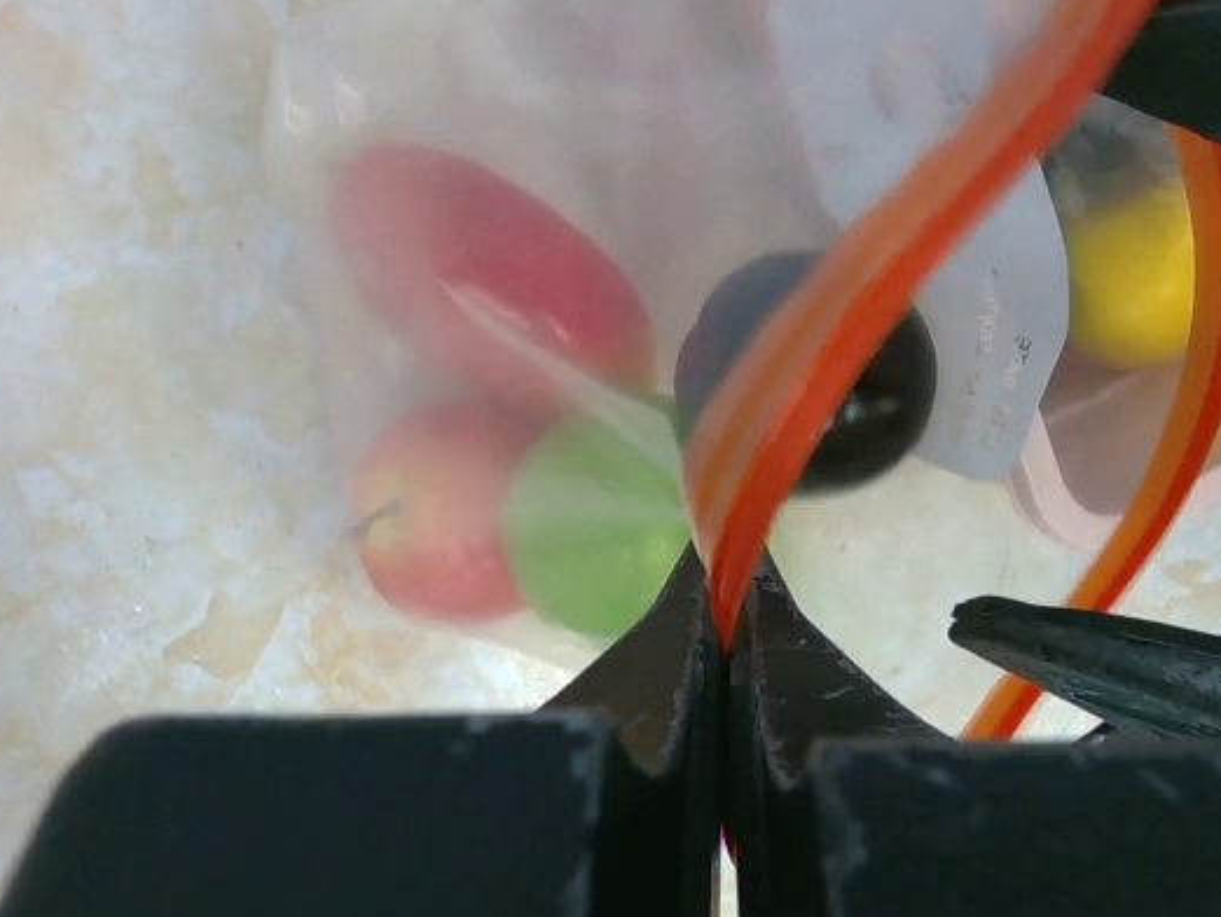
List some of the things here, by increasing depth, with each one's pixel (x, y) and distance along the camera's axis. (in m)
- red apple: [429, 497]; 0.330 m
- red apple: [485, 279]; 0.333 m
- yellow lemon: [1133, 260]; 0.366 m

